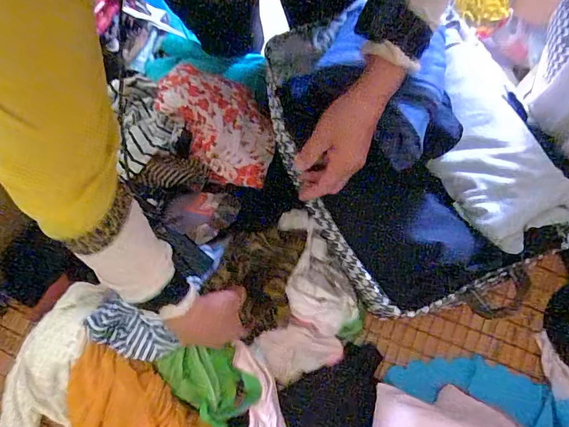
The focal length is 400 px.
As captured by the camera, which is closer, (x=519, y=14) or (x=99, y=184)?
(x=99, y=184)

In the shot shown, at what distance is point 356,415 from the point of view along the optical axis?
652 mm

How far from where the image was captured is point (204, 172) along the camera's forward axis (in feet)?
2.062

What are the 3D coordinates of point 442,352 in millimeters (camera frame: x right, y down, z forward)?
(271, 238, 688)

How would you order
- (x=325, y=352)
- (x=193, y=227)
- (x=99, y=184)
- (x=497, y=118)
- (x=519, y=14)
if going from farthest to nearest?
(x=519, y=14) > (x=325, y=352) > (x=193, y=227) > (x=497, y=118) > (x=99, y=184)

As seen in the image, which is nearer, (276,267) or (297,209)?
(276,267)

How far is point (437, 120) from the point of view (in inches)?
19.26

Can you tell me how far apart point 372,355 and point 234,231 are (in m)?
0.320

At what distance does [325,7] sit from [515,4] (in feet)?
2.941

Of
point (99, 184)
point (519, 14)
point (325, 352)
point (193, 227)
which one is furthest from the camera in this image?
point (519, 14)

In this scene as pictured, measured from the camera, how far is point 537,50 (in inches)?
47.30

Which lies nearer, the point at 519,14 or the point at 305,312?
the point at 305,312

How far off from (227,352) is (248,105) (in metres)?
0.395

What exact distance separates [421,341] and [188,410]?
40.0 cm

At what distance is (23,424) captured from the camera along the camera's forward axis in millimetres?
646

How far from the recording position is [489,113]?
1.735ft

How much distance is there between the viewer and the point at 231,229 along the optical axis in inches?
24.47

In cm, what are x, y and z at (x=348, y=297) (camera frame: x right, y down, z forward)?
(10.0, 13.3, 63.3)

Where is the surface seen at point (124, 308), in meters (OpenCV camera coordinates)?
(-0.231, 0.137, 0.578)

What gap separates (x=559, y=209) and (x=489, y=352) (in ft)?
0.979

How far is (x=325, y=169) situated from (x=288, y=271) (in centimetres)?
16.6

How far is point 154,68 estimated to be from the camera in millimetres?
824

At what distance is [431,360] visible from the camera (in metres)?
0.684
